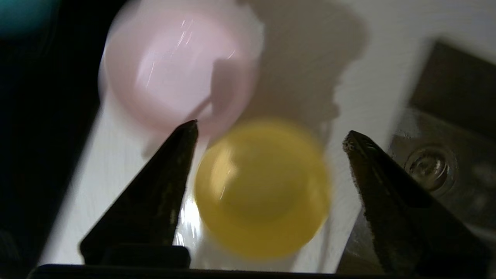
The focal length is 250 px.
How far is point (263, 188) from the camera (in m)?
0.271
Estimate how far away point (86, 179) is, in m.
0.266
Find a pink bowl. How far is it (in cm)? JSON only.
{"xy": [181, 55], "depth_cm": 26.3}
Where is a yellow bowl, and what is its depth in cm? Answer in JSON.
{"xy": [262, 187], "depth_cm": 27.1}
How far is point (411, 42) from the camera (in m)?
0.283
